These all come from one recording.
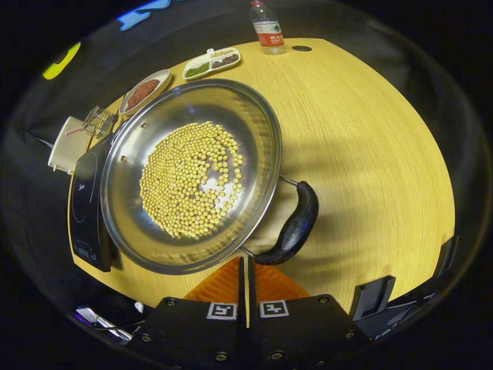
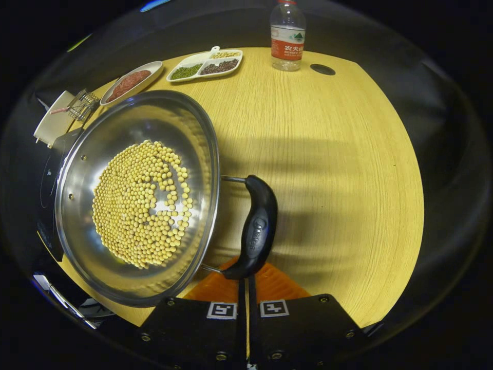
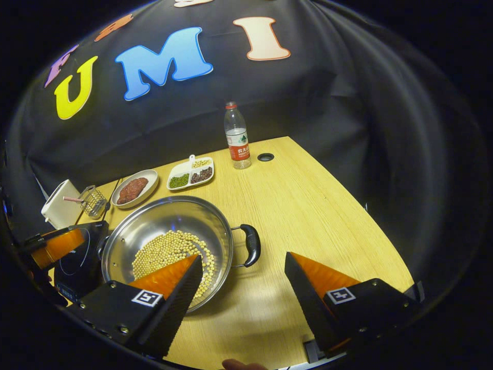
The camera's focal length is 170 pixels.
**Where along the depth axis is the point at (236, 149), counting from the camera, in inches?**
18.2

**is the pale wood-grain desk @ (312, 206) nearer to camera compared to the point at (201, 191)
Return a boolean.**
True

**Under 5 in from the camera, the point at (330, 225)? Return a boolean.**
False

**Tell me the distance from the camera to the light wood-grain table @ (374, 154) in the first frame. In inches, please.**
7.1

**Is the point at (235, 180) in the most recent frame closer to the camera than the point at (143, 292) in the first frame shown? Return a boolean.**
False

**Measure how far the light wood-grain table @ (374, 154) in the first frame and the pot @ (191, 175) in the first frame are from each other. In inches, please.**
10.5

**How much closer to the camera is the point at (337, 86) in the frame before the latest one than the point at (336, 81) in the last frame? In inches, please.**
8.4

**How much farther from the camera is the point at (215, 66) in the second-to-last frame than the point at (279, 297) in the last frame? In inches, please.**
2.6

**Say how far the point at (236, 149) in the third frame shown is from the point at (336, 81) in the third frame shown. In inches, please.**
20.1

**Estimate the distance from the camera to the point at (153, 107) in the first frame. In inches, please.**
8.5

